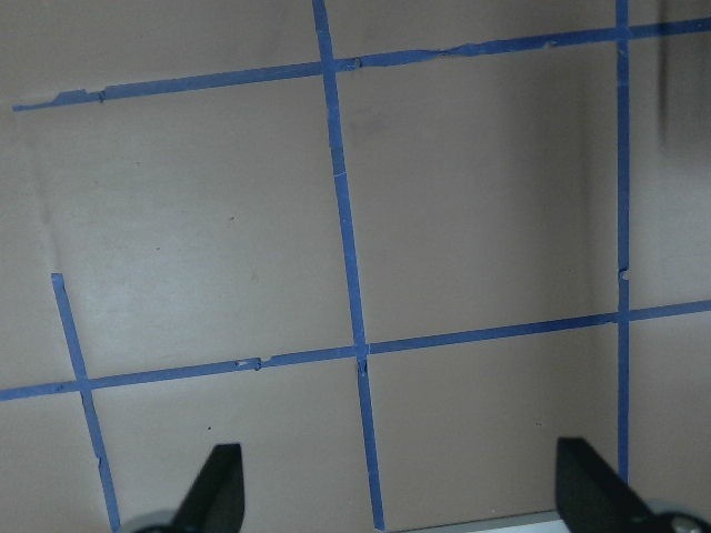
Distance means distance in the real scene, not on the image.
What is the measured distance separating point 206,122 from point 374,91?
5.39 inches

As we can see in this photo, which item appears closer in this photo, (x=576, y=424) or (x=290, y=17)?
(x=290, y=17)

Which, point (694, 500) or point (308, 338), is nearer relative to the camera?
point (308, 338)

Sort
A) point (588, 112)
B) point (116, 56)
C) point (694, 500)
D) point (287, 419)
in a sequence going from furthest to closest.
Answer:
point (694, 500)
point (287, 419)
point (588, 112)
point (116, 56)

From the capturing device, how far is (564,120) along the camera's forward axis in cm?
42.7

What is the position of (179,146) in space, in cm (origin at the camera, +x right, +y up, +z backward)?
(-14.3, 9.9, -41.4)

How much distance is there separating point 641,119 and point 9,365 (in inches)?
22.95

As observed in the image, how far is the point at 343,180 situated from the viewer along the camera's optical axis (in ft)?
1.41

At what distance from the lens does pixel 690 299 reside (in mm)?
473

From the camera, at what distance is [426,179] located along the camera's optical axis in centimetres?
43.3

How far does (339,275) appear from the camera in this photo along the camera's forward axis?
44.9 centimetres

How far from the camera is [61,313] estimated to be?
0.44m

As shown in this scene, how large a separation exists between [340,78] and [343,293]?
0.586 feet

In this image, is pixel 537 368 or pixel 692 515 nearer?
pixel 537 368

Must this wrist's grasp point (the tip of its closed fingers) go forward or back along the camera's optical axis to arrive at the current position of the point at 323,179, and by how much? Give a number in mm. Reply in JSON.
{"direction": "forward", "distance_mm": 268}

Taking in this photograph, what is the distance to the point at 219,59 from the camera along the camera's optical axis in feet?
1.31

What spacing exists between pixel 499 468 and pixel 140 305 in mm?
369

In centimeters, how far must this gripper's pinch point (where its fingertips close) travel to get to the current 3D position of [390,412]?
33.3

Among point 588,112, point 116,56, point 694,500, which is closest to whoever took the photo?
point 116,56

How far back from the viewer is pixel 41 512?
1.600ft

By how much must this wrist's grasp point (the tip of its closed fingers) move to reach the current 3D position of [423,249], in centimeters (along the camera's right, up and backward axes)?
(4.5, 7.5, -28.8)

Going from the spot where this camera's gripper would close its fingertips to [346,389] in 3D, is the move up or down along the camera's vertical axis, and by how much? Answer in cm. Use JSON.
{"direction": "down", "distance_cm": 5.3}

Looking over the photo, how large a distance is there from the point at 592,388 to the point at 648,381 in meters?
0.05

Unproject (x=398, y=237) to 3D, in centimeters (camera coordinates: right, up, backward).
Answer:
(3.5, 2.7, -44.4)

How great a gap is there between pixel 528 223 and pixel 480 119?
0.325 ft

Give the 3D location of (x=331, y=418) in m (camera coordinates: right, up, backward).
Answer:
(-0.024, -0.140, -0.482)

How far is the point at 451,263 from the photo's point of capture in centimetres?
45.3
